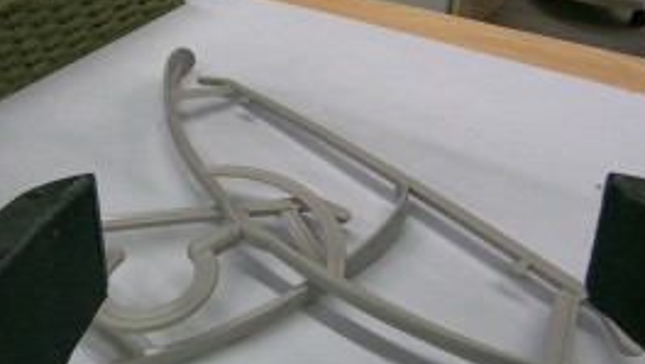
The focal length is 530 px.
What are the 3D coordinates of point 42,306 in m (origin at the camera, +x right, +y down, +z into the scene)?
(-0.037, 0.016, 0.068)

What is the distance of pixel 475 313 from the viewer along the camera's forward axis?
26.8 cm

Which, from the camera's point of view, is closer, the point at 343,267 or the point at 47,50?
the point at 343,267

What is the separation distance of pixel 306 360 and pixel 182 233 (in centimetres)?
11.2

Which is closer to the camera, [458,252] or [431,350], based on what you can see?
[431,350]

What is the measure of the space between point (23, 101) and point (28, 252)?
0.439 metres

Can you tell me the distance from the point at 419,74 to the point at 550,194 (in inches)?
6.15

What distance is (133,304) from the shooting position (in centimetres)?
28.0

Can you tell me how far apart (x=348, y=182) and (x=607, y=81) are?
0.257 metres

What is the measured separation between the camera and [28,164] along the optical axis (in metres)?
0.372

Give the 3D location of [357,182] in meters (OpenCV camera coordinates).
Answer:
(0.022, 0.000, 0.343)

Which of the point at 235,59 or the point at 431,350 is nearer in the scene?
the point at 431,350

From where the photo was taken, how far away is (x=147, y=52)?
49.1 cm

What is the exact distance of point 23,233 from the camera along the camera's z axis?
0.066 meters

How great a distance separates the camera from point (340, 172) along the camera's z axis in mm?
351

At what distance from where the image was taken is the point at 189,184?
0.349 meters

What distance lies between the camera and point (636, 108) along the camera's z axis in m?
0.389

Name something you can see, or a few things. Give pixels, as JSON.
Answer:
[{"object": "flat hanger", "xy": [462, 223]}]
